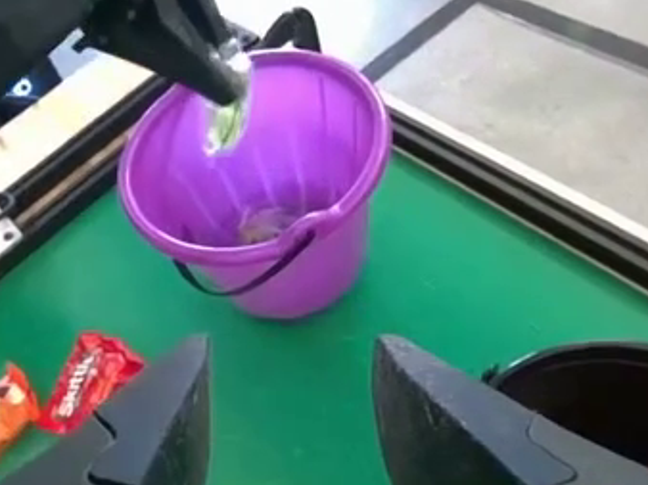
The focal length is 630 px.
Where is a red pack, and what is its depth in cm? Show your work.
Location: (104, 365)
Endpoints: (38, 425), (119, 344)
Apparent size = sqrt((119 - 38)**2 + (425 - 344)**2) = 115 px
Actual size ~ 8.3 cm
Depth = focal length * actual size / apparent size = 630 * 8.3 / 115 = 45.5 cm
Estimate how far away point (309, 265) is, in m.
0.374
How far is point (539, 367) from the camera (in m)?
0.282
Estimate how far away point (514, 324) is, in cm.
41.1
